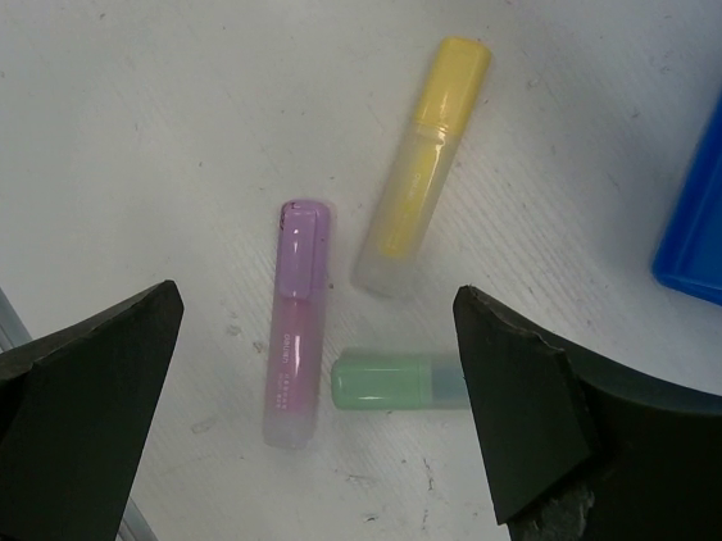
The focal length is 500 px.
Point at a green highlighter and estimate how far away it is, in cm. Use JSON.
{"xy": [369, 380], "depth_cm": 22.7}
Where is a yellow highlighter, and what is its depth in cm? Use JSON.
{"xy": [427, 150], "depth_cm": 22.0}
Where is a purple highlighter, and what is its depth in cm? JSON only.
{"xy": [295, 345], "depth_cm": 23.4}
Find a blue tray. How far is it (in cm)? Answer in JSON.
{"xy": [700, 262], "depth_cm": 18.8}
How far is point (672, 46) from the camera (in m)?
0.218
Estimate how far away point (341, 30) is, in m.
0.241
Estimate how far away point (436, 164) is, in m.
0.220
